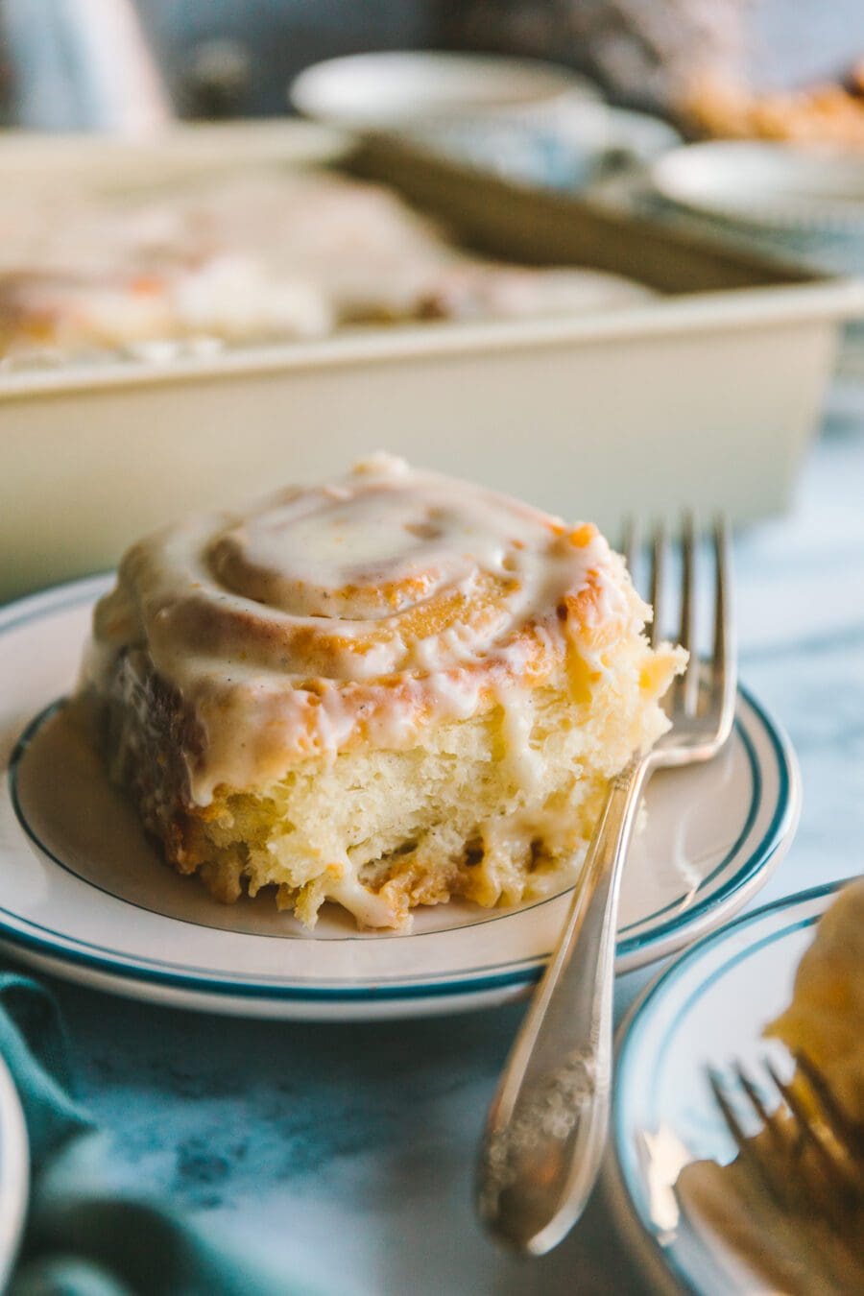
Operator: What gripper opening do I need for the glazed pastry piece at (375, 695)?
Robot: A gripper closing on the glazed pastry piece at (375, 695) needs an opening of about 3.2 inches.
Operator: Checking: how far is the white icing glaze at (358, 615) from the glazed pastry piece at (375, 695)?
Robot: The estimated distance from the glazed pastry piece at (375, 695) to the white icing glaze at (358, 615) is 0.8 inches.
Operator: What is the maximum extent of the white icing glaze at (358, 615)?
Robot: The estimate for the length of the white icing glaze at (358, 615) is 3.8 inches.
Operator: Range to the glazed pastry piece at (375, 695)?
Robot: The distance from the camera to the glazed pastry piece at (375, 695) is 13.2 inches.
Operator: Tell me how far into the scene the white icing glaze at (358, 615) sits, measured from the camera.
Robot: The distance from the camera to the white icing glaze at (358, 615) is 13.8 inches.
